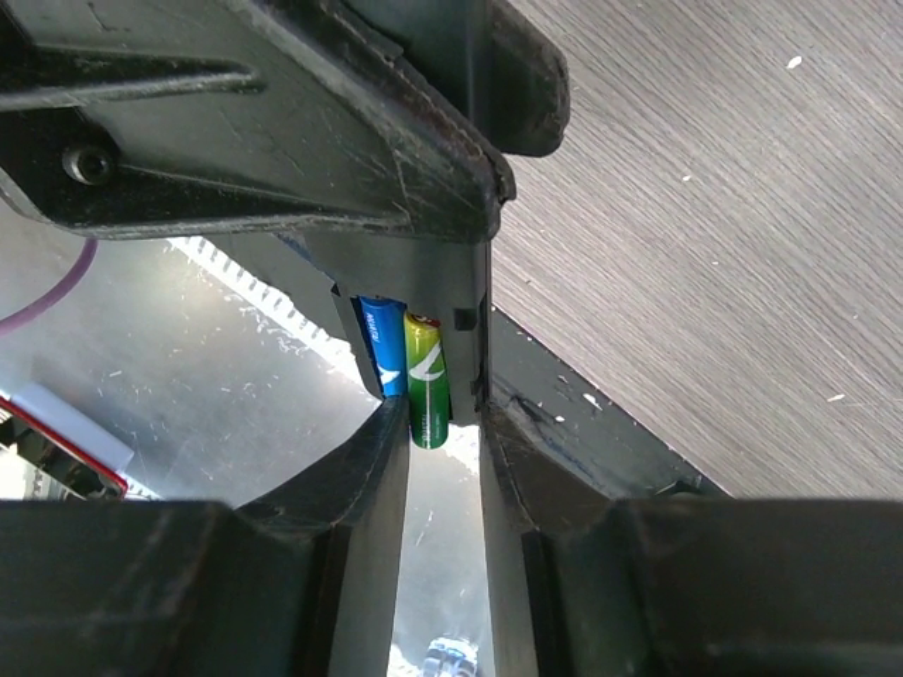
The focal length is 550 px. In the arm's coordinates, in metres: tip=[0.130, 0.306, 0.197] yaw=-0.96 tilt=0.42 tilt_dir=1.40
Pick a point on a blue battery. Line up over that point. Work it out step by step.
Blue battery: pixel (384, 316)
Where the gripper would land: (443, 404)
Gap right in the picture ≈ -0.009 m
Gap up in the picture ≈ 0.034 m
Picture right, in the arm's axes = (cos(yaw), sin(yaw)) = (cos(-0.96), sin(-0.96)) = (0.574, -0.819)
Picture up, in the arm's axes = (-sin(yaw), cos(yaw)) = (0.819, 0.574)
Move = gap right * picture right + gap up * picture up = -0.009 * (0.574, -0.819) + 0.034 * (0.819, 0.574) = (0.023, 0.027) m
New position = tip + move = (0.130, 0.306) + (0.023, 0.027) = (0.153, 0.333) m
Length of the move = sqrt(0.023^2 + 0.027^2) = 0.035 m
Already lined up (within 0.02 m)? 0.035 >= 0.02, so no
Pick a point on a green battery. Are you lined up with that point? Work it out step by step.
Green battery: pixel (428, 380)
Where the gripper would land: (443, 404)
Gap right in the picture ≈ 0.000 m
Gap up in the picture ≈ 0.017 m
Picture right, in the arm's axes = (cos(yaw), sin(yaw)) = (cos(-0.96), sin(-0.96)) = (0.574, -0.819)
Picture up, in the arm's axes = (-sin(yaw), cos(yaw)) = (0.819, 0.574)
Move = gap right * picture right + gap up * picture up = 0.000 * (0.574, -0.819) + 0.017 * (0.819, 0.574) = (0.014, 0.010) m
New position = tip + move = (0.130, 0.306) + (0.014, 0.010) = (0.144, 0.316) m
Length of the move = sqrt(0.014^2 + 0.010^2) = 0.017 m
Lined up (within 0.02 m)? 0.017 < 0.02, so yes
